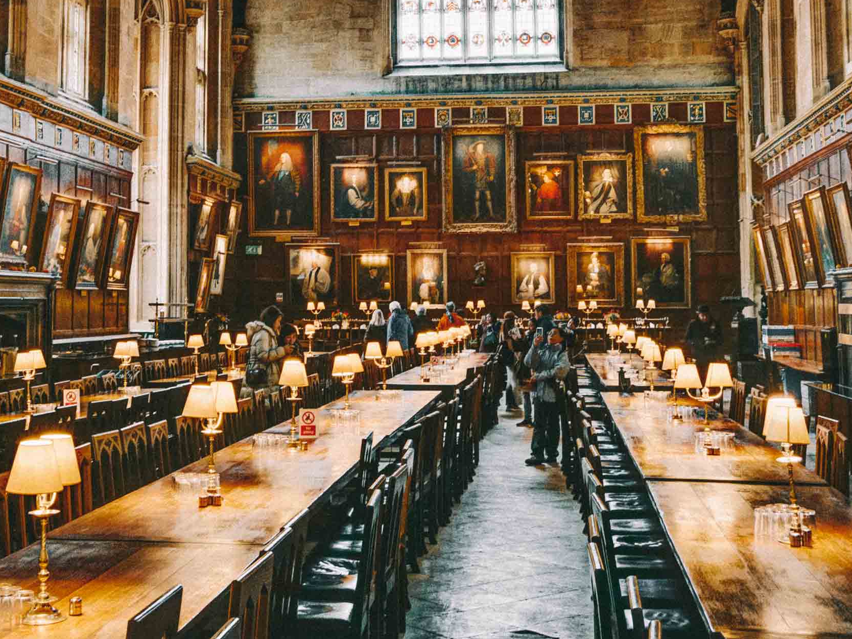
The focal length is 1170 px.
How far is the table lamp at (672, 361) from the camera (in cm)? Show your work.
Opposite edges: (681, 347), (663, 373)
Physical size ~ 25.8 cm
Apparent size = sqrt((681 - 663)**2 + (373 - 347)**2) = 32 px
Depth = focal length * physical size / apparent size = 1170 * 25.8 / 32 = 943.3 cm
